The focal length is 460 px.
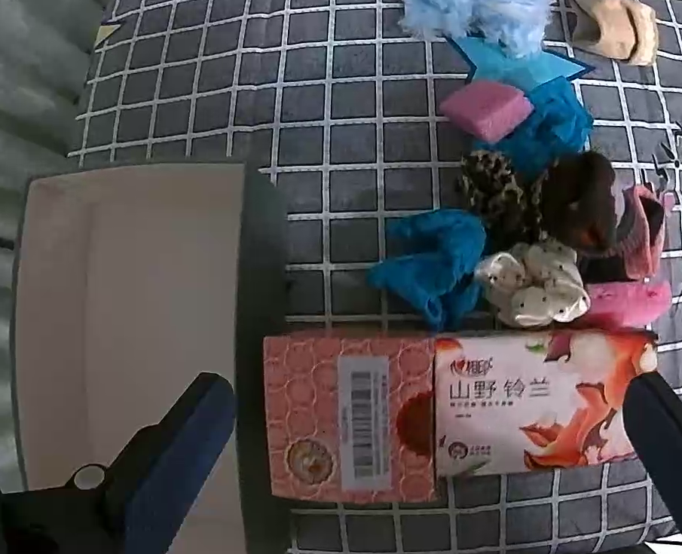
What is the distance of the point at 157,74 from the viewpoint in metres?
0.39

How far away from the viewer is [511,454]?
10.37 inches

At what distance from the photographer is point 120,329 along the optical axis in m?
0.38

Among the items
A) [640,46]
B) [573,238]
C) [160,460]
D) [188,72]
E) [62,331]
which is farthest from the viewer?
[188,72]

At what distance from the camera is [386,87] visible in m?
0.36

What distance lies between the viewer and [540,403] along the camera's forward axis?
260 millimetres

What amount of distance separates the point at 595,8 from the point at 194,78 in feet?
1.17

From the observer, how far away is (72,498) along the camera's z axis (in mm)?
71

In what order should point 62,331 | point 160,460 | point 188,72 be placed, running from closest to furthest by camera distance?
point 160,460
point 62,331
point 188,72

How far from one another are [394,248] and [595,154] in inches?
6.36

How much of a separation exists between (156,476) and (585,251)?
0.26 metres

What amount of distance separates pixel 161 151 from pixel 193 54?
98mm

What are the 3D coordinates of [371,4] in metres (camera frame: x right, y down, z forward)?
(0.018, -0.243, 0.364)

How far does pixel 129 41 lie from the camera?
0.40 metres

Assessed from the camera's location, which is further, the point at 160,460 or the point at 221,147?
the point at 221,147

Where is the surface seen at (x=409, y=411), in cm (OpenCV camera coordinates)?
(2.8, 5.8, 19.4)

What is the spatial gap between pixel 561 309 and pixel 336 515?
23.2cm

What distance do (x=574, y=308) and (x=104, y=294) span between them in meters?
0.38

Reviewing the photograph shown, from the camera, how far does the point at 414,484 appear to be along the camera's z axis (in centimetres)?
19.1

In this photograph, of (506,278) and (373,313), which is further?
(373,313)

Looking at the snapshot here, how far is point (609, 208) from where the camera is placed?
0.24 metres

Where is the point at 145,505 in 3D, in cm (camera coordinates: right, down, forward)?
(-3.9, 4.3, 7.6)

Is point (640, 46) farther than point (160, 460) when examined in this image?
Yes
